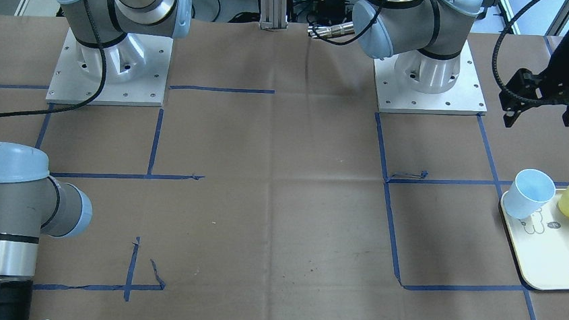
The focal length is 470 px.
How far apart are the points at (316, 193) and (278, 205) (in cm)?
8.1
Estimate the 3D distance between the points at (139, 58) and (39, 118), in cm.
25.5
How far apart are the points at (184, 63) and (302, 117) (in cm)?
32.2
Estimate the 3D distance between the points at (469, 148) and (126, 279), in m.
0.76
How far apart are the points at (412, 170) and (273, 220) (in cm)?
31.8
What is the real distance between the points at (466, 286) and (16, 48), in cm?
115.8
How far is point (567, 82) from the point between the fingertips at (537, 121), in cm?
12.5
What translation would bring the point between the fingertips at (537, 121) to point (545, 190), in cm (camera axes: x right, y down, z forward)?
11.7, 9.2, 20.3
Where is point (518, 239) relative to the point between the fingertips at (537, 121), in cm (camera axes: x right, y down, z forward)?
7.0, 18.8, 21.7
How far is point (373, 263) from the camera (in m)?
0.89
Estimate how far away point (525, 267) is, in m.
0.89
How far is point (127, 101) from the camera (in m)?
1.05
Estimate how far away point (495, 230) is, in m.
0.94
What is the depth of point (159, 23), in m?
0.90
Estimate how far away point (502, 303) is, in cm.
86.2
